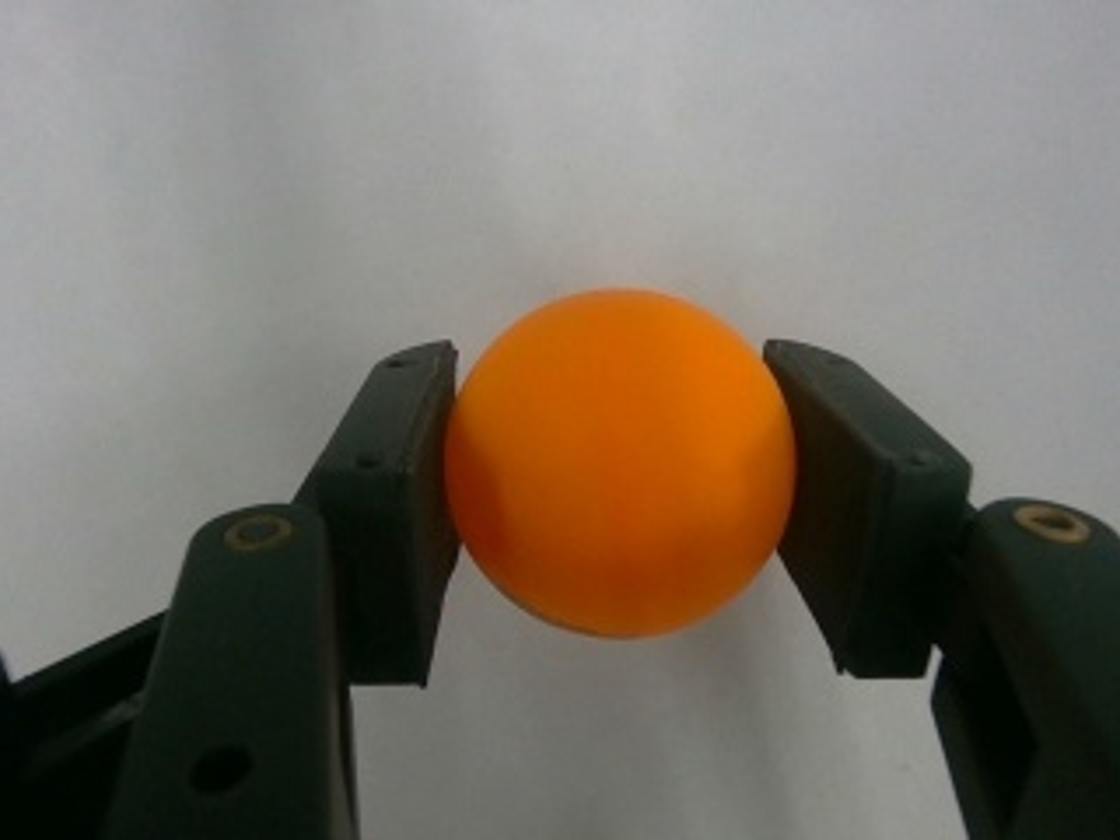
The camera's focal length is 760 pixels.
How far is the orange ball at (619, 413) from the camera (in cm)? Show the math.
Real span: about 4.1 cm
Opposite edges: (619, 292), (619, 635)
Apparent span = 635 - 292 = 343 px
Depth = focal length * real span / apparent span = 760 * 4.1 / 343 = 9.1 cm
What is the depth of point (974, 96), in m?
0.12
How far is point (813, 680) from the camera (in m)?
0.12
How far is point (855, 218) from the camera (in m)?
0.12
